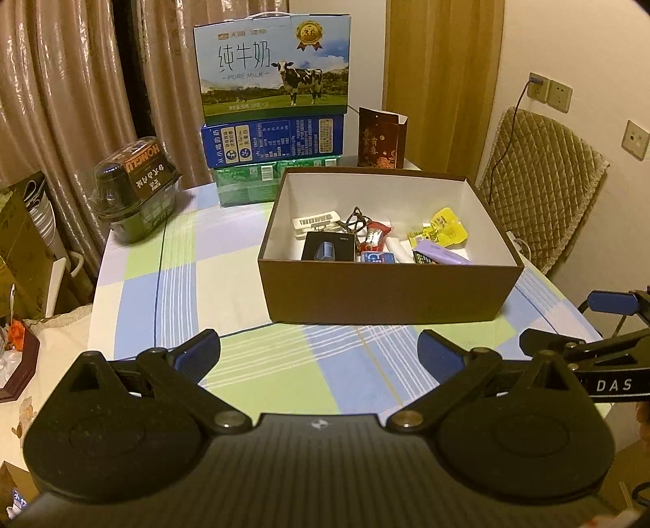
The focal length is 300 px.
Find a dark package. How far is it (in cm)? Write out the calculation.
Location: (323, 246)
Endpoints: (304, 245), (355, 248)
Size in pixels = √((355 − 304)² + (248 − 245)²) = 51 px
True size ≈ 8.1 cm
Distance from the camera = focal length × true size / size in pixels = 300 × 8.1 / 51 = 47.6 cm
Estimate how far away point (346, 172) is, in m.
0.532
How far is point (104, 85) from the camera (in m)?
1.031
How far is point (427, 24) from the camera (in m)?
0.736
